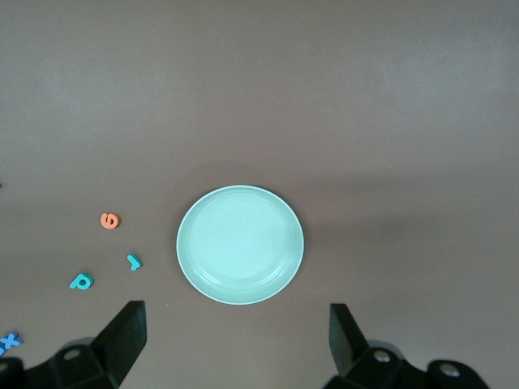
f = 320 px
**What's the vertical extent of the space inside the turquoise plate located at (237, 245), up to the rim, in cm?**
2.1

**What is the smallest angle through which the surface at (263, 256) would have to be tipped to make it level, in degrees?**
1

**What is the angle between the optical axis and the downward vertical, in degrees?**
13

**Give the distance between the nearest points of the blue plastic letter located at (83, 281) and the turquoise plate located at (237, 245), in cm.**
15.0

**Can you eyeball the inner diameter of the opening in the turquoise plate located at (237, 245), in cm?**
18.7

